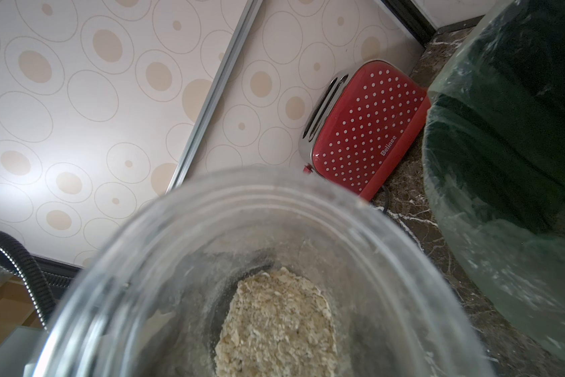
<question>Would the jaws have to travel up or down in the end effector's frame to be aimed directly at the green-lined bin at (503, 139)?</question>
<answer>Shift up.</answer>
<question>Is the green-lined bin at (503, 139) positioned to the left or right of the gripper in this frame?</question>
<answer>Confirmed: right.</answer>
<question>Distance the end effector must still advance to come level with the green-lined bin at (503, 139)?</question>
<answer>The green-lined bin at (503, 139): 141mm.</answer>
